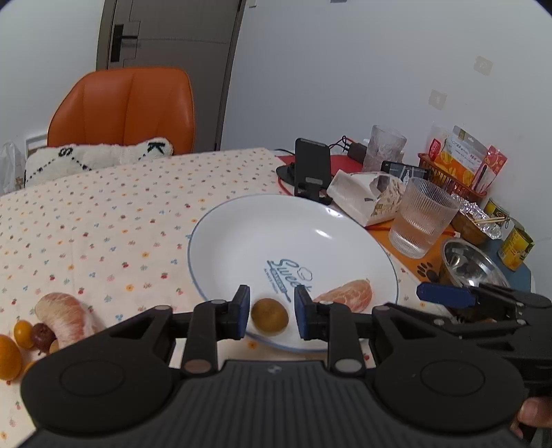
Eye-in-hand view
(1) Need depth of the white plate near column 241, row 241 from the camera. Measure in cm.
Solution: 27.7 cm
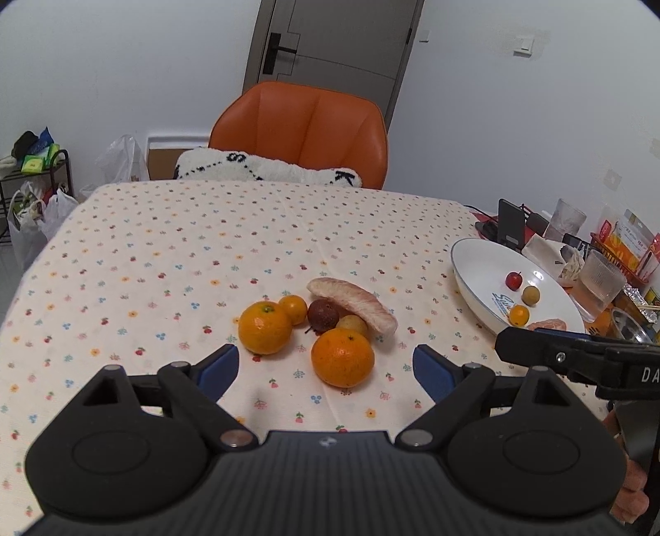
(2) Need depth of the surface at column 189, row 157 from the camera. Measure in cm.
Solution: 68.1 cm
